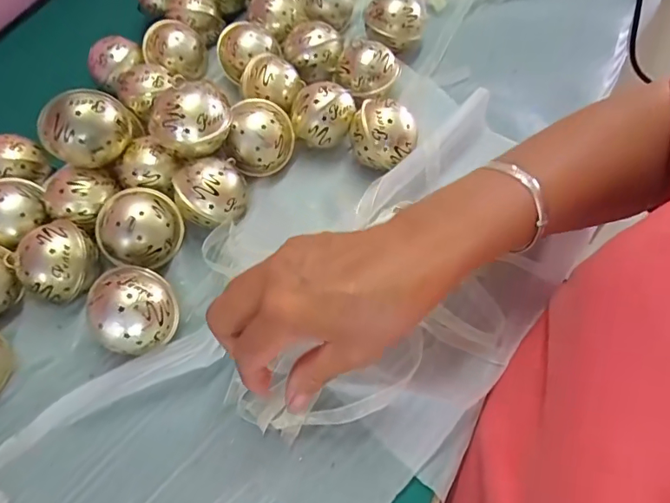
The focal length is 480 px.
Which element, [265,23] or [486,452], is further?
[265,23]

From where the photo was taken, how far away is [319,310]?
23.6 centimetres

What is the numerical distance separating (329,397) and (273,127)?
21.2 cm

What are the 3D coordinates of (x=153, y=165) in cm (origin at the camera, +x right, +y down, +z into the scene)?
(-14.0, -6.6, 37.3)

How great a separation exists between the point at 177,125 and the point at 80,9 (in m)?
0.44

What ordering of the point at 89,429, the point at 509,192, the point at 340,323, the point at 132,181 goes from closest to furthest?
1. the point at 340,323
2. the point at 509,192
3. the point at 89,429
4. the point at 132,181

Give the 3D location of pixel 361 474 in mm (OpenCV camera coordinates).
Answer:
(16, 136, 294)

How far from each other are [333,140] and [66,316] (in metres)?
0.25

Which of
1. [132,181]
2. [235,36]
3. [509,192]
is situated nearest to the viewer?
[509,192]

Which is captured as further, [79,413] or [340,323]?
[79,413]

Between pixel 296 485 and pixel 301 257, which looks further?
pixel 296 485

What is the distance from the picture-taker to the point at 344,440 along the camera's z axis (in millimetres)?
305

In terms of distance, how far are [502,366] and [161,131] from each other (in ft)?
0.95

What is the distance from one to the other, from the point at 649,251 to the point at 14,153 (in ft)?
1.45

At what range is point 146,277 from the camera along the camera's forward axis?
0.33 meters

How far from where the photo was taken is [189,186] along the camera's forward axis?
1.162 ft

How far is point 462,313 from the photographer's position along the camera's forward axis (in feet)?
1.09

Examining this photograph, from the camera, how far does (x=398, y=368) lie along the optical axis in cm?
31.2

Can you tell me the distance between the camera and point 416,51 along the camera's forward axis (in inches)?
18.74

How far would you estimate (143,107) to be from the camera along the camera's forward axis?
1.389 feet

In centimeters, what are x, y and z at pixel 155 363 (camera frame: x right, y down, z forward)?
(-12.2, 7.6, 32.9)

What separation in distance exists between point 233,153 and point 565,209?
24.8 centimetres

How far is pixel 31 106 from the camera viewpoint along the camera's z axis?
77.3 centimetres
